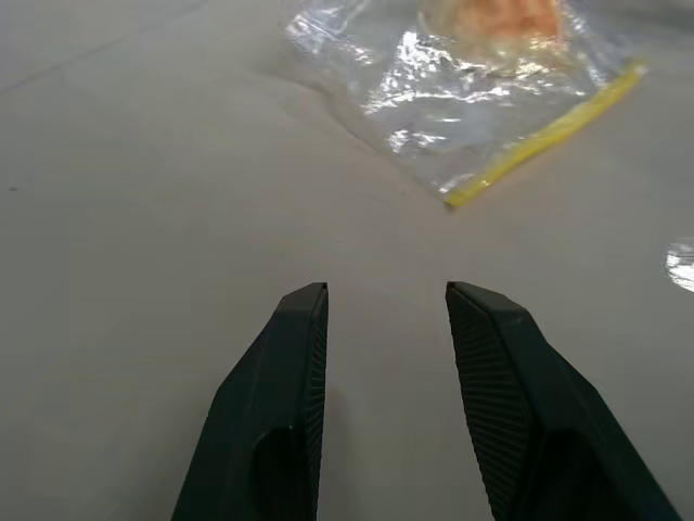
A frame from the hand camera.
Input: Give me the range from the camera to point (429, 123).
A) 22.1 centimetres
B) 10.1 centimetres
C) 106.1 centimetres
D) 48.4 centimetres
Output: A
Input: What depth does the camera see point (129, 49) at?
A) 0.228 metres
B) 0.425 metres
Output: A
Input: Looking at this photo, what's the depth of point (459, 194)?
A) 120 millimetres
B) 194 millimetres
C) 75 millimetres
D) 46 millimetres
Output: B
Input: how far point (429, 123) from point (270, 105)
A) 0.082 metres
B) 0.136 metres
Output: A
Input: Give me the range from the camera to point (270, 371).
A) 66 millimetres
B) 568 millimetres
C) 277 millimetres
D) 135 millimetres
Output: A
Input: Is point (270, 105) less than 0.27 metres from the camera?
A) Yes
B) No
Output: A
